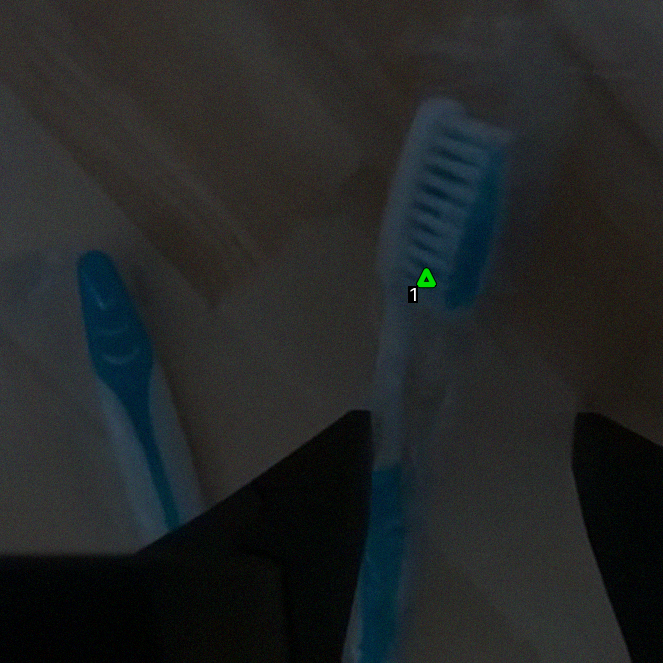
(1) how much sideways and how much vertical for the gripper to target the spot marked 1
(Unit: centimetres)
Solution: 0.9 cm to the left, then 2.9 cm up
